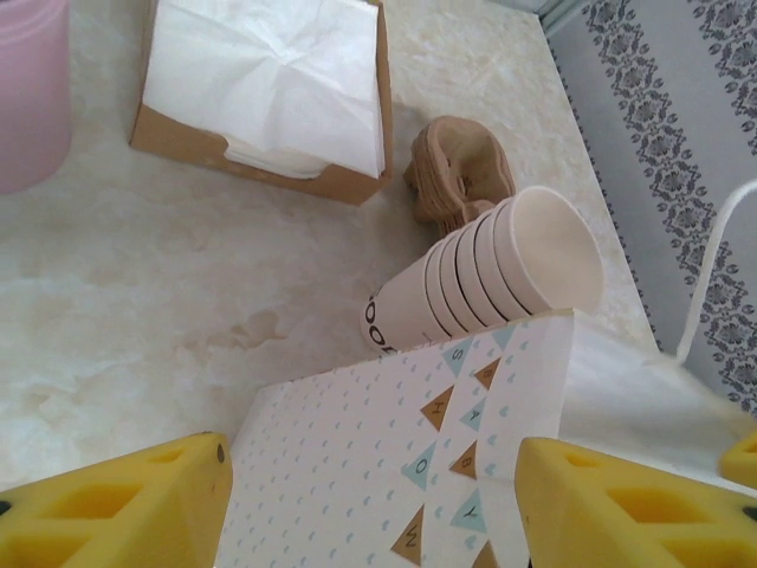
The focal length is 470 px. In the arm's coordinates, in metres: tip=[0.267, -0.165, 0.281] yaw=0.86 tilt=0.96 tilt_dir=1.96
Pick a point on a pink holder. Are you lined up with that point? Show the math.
Pink holder: pixel (36, 97)
Where the gripper would land if it went straight down: (151, 461)
Gap right in the picture ≈ -0.102 m
Gap up in the picture ≈ 0.181 m
Picture right, in the arm's axes = (cos(yaw), sin(yaw)) = (cos(0.86), sin(0.86)) = (0.652, 0.758)
Picture up, in the arm's axes = (-sin(yaw), cos(yaw)) = (-0.758, 0.652)
Move = gap right × picture right + gap up × picture up = -0.102 × (0.652, 0.758) + 0.181 × (-0.758, 0.652) = (-0.204, 0.041) m
New position = tip + move = (0.267, -0.165) + (-0.204, 0.041) = (0.063, -0.124) m
Length of the move = √((-0.204)² + 0.041²) = 0.208 m
Lined up (within 0.02 m)? 0.208 ≥ 0.02, so no
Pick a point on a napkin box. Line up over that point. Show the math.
Napkin box: pixel (159, 135)
Where the gripper would land if it went straight down: (151, 461)
Gap right in the picture ≈ -0.038 m
Gap up in the picture ≈ 0.222 m
Picture right, in the arm's axes = (cos(yaw), sin(yaw)) = (cos(0.86), sin(0.86)) = (0.652, 0.758)
Picture up, in the arm's axes = (-sin(yaw), cos(yaw)) = (-0.758, 0.652)
Move = gap right × picture right + gap up × picture up = -0.038 × (0.652, 0.758) + 0.222 × (-0.758, 0.652) = (-0.193, 0.116) m
New position = tip + move = (0.267, -0.165) + (-0.193, 0.116) = (0.074, -0.049) m
Length of the move = √((-0.193)² + 0.116²) = 0.225 m
Lined up before moving (within 0.02 m)? 0.225 ≥ 0.02, so no
